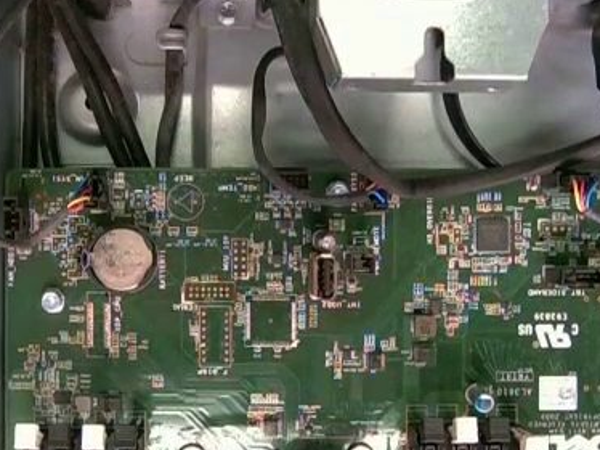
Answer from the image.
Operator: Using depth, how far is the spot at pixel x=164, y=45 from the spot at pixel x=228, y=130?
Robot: Approximately 37 millimetres.
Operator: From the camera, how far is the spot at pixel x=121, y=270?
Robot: Approximately 201 millimetres.
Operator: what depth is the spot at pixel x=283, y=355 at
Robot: Approximately 211 millimetres.
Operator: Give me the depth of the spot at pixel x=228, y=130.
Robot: Approximately 225 millimetres.
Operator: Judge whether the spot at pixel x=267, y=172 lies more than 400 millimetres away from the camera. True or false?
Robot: False.
